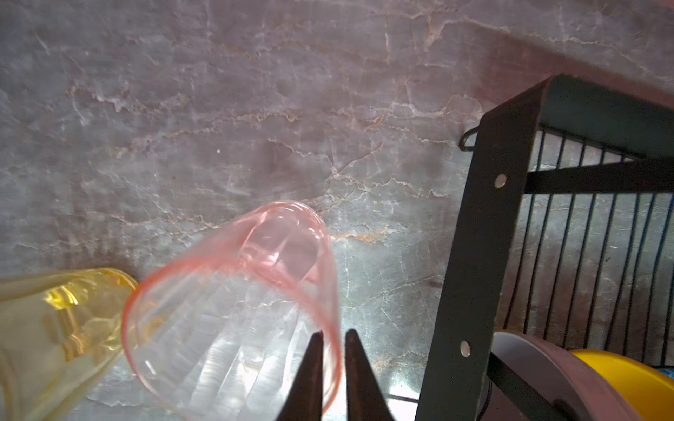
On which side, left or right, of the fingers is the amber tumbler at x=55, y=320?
left

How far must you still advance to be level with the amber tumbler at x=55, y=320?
about 0.8 inches

